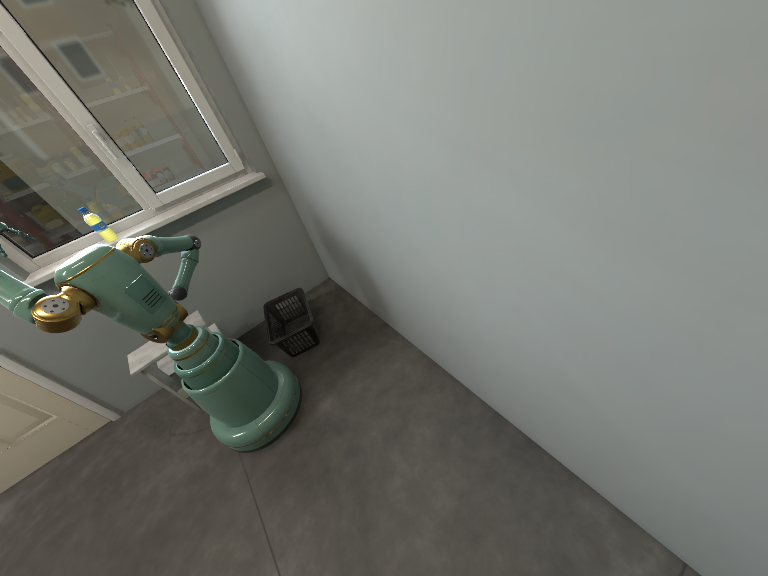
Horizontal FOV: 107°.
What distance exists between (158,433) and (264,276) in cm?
115.4

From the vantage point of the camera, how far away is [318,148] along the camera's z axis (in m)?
1.23

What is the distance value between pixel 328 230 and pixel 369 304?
0.58m

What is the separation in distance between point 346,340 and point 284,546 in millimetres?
1039

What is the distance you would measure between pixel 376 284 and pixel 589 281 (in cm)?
115.4

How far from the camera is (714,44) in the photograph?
0.32 metres

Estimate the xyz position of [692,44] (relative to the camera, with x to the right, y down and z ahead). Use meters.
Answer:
(0.359, -0.283, 0.331)

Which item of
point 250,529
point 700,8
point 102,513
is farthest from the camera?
point 102,513

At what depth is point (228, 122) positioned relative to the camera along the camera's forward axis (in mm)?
1638

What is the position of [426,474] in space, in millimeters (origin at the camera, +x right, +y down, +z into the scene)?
(185, 814, 1239)

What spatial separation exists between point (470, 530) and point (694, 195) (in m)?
1.25

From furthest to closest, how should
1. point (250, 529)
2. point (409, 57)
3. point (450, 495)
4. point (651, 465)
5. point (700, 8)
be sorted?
point (250, 529), point (450, 495), point (651, 465), point (409, 57), point (700, 8)

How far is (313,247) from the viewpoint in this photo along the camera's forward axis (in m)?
2.27

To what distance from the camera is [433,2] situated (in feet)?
1.72

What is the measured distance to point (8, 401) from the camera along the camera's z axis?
1538mm

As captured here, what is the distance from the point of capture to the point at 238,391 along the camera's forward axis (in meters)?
1.32

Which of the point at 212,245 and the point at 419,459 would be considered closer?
the point at 419,459

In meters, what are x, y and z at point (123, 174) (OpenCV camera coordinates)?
(-1.364, -0.594, 1.487)

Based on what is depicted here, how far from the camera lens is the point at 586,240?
1.827 ft

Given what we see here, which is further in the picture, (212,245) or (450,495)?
(212,245)

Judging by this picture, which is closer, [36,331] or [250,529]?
[250,529]

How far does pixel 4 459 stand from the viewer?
1624 millimetres

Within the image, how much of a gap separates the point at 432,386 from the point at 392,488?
1.650 ft
